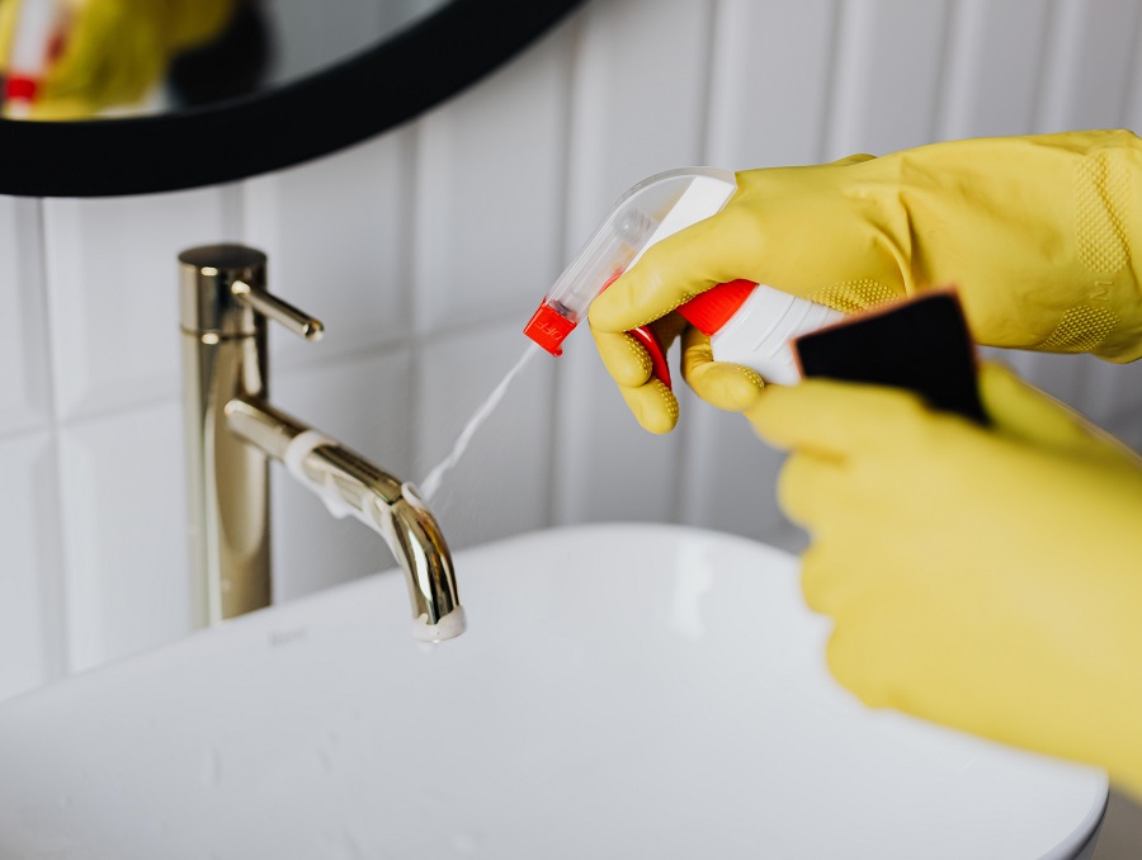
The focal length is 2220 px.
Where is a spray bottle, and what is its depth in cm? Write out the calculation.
Position in the image: (712, 312)
Endpoints: (585, 246), (826, 325)
Apparent span = sqrt((826 - 585)**2 + (325 - 246)**2) = 254 px
Actual span ~ 11.5 cm
Distance from the camera = focal length * actual span / apparent span = 2220 * 11.5 / 254 = 100.5 cm
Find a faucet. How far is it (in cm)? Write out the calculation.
Position in the image: (286, 439)
Endpoints: (179, 256), (430, 641)
Apparent span = sqrt((430 - 179)**2 + (641 - 256)**2) = 460 px
Actual span ~ 21.9 cm
Distance from the camera = focal length * actual span / apparent span = 2220 * 21.9 / 460 = 105.7 cm
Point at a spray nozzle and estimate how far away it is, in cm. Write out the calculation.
Position in the image: (628, 244)
Endpoints: (527, 335), (715, 168)
Apparent span = sqrt((715 - 527)**2 + (335 - 168)**2) = 251 px
Actual span ~ 11.5 cm
Distance from the camera = focal length * actual span / apparent span = 2220 * 11.5 / 251 = 101.7 cm
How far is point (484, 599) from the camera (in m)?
1.168
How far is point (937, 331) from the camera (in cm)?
77.7
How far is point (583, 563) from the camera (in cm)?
119.1
